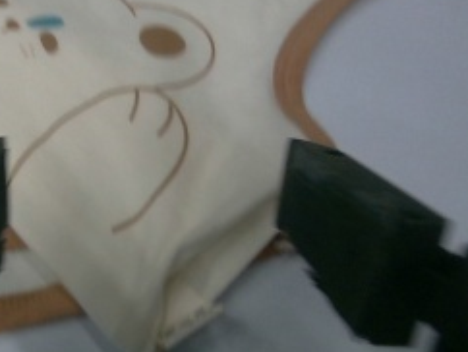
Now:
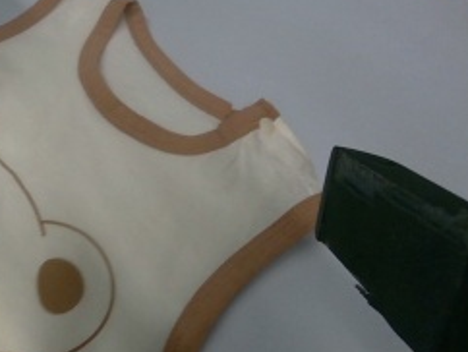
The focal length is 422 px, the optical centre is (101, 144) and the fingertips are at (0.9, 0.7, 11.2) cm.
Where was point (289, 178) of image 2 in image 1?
out of view
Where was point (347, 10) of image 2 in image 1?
out of view
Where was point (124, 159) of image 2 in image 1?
out of view
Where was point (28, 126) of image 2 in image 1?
out of view
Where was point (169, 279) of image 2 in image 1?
[262, 26]
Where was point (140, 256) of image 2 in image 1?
[229, 16]
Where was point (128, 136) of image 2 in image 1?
out of view
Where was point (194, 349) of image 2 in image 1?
[301, 67]
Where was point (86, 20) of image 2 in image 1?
out of view
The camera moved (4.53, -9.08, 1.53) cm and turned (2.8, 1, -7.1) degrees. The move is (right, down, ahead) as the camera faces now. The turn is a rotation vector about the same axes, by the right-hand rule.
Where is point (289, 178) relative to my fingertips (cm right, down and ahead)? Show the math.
In image 1: out of view, so can't triangulate
Depth: about 20.0 cm
Right of the camera = (x - centre x) * depth / focal length = (289 - 101) * 20.0 / 422 = 8.9 cm
Down from the camera = (y - centre y) * depth / focal length = (178 - 144) * 20.0 / 422 = 1.6 cm
Offset = (right, down, depth) - fingertips = (8.9, 1.6, 20.0) - (0.9, 0.7, 11.2) = (8.0, 0.9, 8.8) cm
Between the fingers? no
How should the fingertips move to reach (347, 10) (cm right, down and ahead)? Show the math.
In image 1: out of view, so can't triangulate
Depth: about 26.8 cm
Right of the camera = (x - centre x) * depth / focal length = (347 - 101) * 26.8 / 422 = 15.6 cm
Down from the camera = (y - centre y) * depth / focal length = (10 - 144) * 26.8 / 422 = -8.5 cm
Offset = (right, down, depth) - fingertips = (15.6, -8.5, 26.8) - (0.9, 0.7, 11.2) = (14.7, -9.2, 15.6) cm
Between the fingers? no
